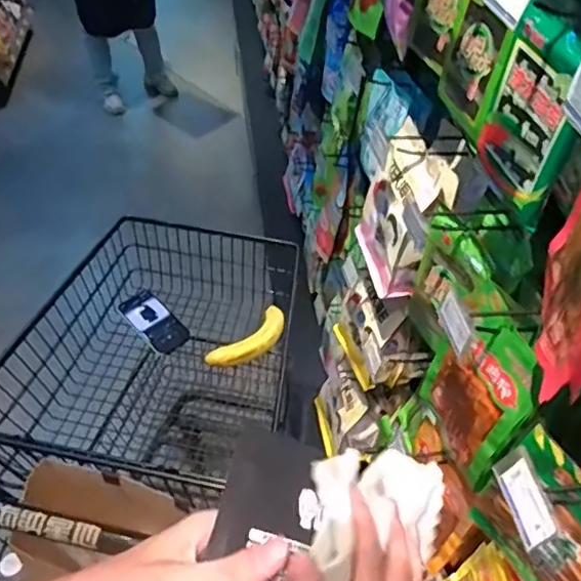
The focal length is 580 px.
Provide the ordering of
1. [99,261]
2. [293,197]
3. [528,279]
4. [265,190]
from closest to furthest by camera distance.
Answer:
[528,279], [99,261], [293,197], [265,190]

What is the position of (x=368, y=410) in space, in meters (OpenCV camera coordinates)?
(0.179, 0.276, 1.321)

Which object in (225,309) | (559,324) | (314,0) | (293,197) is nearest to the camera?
(559,324)

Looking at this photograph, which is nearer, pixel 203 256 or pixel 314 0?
pixel 203 256

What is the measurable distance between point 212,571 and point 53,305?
2.403ft

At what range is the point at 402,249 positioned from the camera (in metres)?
0.933

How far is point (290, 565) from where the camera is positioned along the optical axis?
0.346 meters

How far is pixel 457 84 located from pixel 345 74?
1.793ft

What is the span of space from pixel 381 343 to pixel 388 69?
52.3 cm

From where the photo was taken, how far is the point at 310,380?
1665 millimetres

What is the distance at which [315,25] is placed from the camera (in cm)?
151.7

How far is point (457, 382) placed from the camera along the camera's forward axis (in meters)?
0.755

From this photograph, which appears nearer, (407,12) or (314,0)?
(407,12)

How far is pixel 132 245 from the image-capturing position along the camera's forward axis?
1.152 metres

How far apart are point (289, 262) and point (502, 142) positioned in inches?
22.76

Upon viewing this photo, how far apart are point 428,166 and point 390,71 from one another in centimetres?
29.5

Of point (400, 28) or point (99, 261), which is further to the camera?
point (99, 261)

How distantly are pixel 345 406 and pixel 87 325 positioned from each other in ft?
2.099

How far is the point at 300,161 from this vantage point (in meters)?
2.060

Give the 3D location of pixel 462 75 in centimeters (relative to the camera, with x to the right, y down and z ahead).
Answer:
(21.6, -27.0, 72.7)

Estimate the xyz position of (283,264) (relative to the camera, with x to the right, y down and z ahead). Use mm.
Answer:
(-14, -51, 1152)

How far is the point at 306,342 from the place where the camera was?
5.412ft

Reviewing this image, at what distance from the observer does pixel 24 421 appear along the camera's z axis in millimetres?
928
